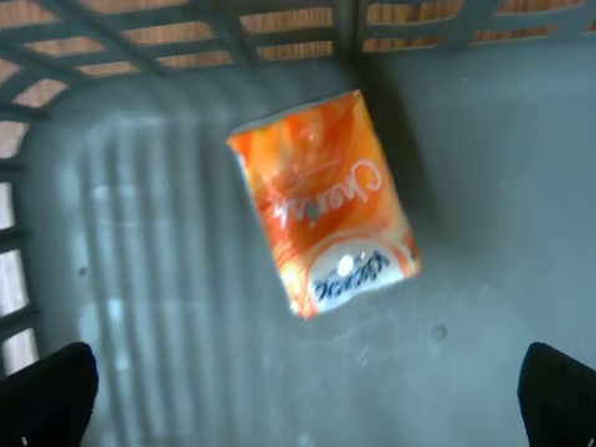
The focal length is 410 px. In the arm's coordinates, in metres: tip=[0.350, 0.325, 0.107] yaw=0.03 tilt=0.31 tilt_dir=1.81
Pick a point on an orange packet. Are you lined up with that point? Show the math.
Orange packet: pixel (324, 204)
Where the gripper would land: (308, 295)
Offset right in the picture ≈ 0.005 m
Offset up in the picture ≈ 0.033 m
Picture right, in the arm's axes = (cos(yaw), sin(yaw)) = (cos(0.03), sin(0.03)) = (1.000, 0.030)
Picture up, in the arm's axes = (-sin(yaw), cos(yaw)) = (-0.030, 1.000)
Move = offset right × picture right + offset up × picture up = 0.005 × (1.000, 0.030) + 0.033 × (-0.030, 1.000) = (0.004, 0.033) m
Goal = tip + move = (0.350, 0.325) + (0.004, 0.033) = (0.354, 0.358) m
Length of the move = √(0.004² + 0.033²) = 0.033 m
Lined up (within 0.02 m)? 0.033 ≥ 0.02, so no
